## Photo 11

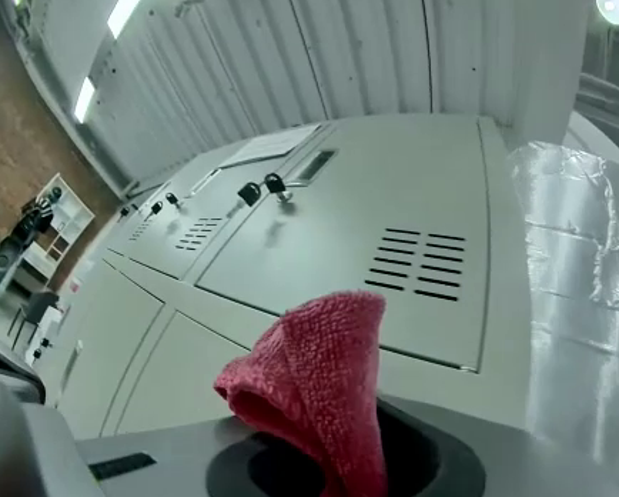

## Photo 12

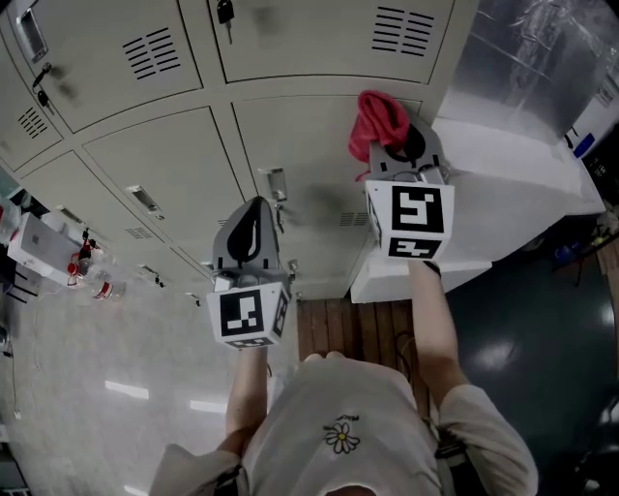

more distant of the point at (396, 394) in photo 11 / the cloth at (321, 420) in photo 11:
The point at (396, 394) in photo 11.
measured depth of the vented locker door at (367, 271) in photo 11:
15.2 centimeters.
